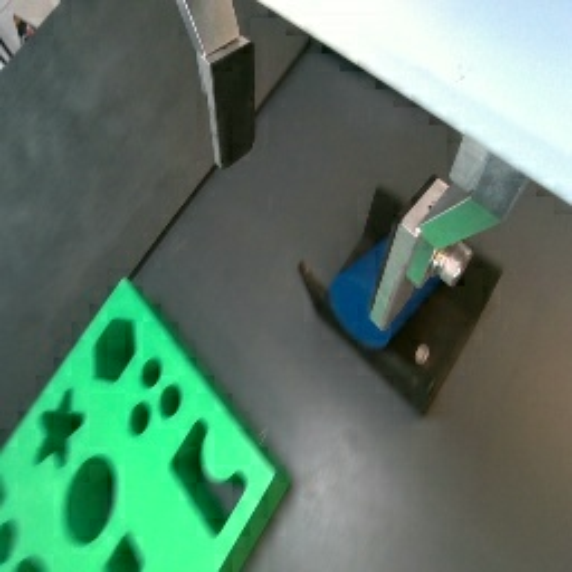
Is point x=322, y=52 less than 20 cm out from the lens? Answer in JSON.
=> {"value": false}
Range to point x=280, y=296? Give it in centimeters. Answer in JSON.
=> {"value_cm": 36.7}
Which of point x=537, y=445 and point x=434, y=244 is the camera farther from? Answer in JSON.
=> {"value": "point x=537, y=445"}
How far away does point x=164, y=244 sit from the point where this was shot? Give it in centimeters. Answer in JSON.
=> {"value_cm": 44.0}
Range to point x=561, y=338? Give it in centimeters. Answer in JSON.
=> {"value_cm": 27.9}
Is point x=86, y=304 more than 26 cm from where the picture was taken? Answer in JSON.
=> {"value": true}
